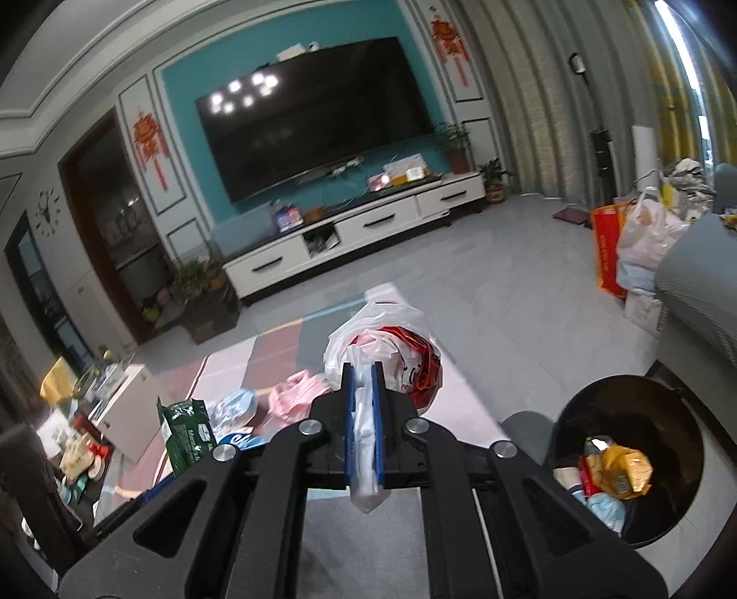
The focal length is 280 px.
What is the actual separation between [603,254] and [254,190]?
85.58 inches

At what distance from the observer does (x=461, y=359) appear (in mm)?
929

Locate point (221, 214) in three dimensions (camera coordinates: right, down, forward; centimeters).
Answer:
(-112.5, -66.8, 194.4)

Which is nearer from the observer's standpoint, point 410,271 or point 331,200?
point 410,271

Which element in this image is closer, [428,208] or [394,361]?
[394,361]

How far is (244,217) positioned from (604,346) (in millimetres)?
2118

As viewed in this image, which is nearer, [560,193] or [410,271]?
[410,271]

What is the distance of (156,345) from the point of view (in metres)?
2.094

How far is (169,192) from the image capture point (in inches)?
69.05

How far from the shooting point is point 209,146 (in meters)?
1.669

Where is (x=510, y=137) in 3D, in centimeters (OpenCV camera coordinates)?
(132.1, -148.5, 203.8)

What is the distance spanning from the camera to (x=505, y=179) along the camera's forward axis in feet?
7.382

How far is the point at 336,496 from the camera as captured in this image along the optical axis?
0.870 ft

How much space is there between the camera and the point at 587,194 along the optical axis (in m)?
1.543

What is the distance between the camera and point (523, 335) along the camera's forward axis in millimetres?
909

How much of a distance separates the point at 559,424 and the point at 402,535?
19.8cm

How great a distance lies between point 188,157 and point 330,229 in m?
1.307

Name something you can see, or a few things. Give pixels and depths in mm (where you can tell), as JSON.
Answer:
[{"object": "pink bag", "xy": [297, 396], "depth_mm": 328}, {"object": "TV stand", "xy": [355, 235], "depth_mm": 1954}, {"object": "grey sofa", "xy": [696, 295]}, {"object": "black trash bin", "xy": [663, 401]}]
